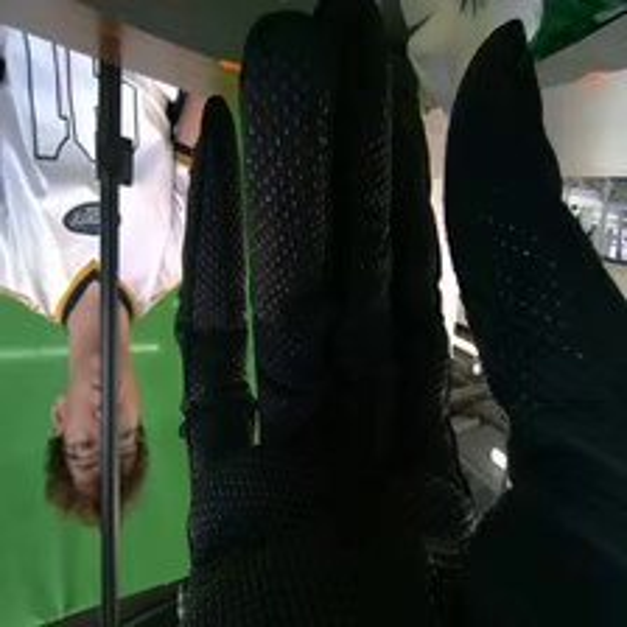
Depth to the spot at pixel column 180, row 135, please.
72.3 cm
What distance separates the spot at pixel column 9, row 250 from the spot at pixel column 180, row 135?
34.6 cm
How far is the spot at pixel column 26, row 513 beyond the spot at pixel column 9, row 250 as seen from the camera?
56.2 cm
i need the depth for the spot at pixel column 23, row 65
58.5 cm
